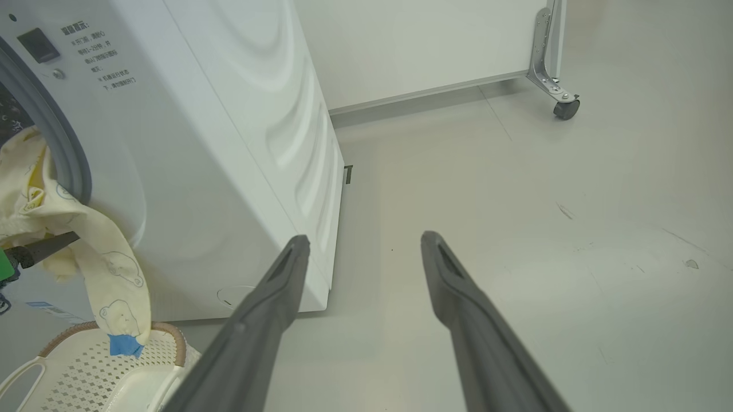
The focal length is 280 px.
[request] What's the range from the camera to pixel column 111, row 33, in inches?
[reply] 7.1 in.
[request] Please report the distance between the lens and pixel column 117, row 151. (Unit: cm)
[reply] 27.0 cm.
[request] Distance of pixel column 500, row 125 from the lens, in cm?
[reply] 79.2 cm.
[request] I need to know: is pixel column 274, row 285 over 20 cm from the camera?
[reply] No.
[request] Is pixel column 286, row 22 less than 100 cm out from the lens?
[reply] Yes.
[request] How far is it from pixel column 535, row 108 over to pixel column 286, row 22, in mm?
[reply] 714 mm.
